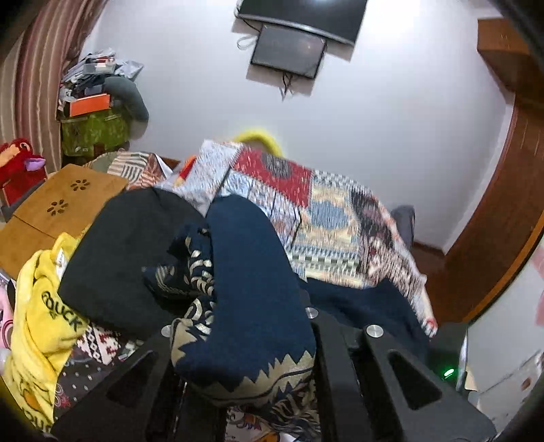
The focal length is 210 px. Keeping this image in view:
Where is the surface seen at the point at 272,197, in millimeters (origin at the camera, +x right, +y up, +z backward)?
(1, 55, -520)

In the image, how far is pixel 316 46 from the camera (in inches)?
33.47

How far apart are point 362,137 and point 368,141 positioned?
0.046 metres

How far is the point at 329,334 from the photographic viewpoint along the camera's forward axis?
0.221ft

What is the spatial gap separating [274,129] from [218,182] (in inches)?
36.52

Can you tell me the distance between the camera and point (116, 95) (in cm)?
83.7

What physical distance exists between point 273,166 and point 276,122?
0.752m

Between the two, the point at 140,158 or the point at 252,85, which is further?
the point at 252,85

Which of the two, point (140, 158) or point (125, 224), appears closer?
point (125, 224)

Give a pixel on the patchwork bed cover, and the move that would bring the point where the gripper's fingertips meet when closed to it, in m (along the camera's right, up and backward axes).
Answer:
[326,221], offset (0.145, 0.030, -0.414)

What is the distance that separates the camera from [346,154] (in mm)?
1281

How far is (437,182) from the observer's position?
1291mm

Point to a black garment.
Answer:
(122, 252)

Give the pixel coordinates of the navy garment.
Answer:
(251,272)

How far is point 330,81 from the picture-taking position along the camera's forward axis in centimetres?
102.2

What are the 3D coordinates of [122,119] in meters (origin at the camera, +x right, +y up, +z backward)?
(-1.034, 0.698, -1.052)

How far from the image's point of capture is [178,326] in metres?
0.064

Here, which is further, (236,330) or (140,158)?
(140,158)

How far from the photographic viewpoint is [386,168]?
4.265ft

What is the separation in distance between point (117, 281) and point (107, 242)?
0.063 meters
